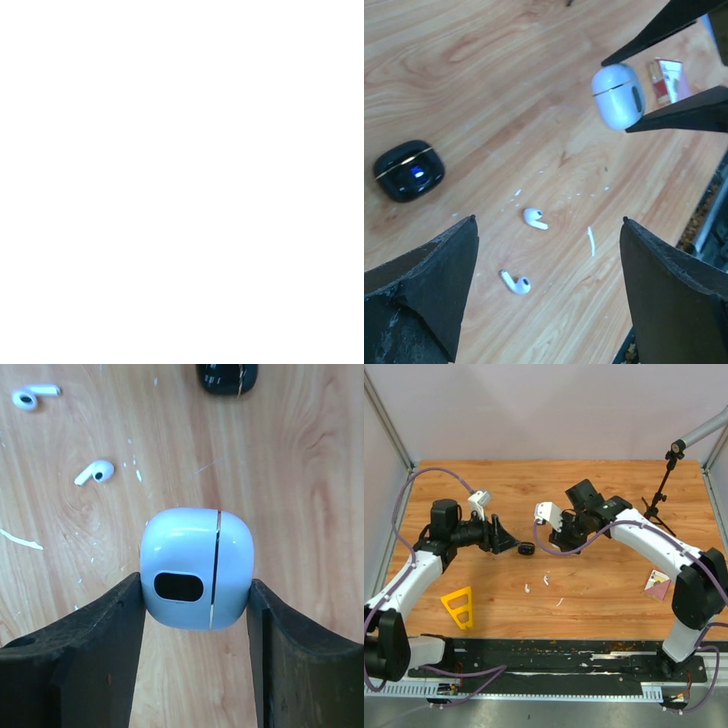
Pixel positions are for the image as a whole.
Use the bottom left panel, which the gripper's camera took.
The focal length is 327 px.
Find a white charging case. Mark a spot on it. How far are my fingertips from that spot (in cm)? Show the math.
Where the fingertips would meet: pixel (196, 583), depth ≈ 14.9 cm
White charging case: pixel (196, 553), depth ≈ 11.5 cm
Forward = object depth - fingertip depth = 11.5 - 14.9 = -3.4 cm
Right of the fingertips ≈ 0.2 cm
Down from the fingertips ≈ -1.5 cm
Straight-line distance = √(forward² + right² + down²) = √((-3.4)² + 0.2² + (-1.5)²) = 3.7 cm
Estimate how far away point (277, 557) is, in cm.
29.1
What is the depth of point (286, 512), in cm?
28.1
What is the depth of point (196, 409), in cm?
25.0
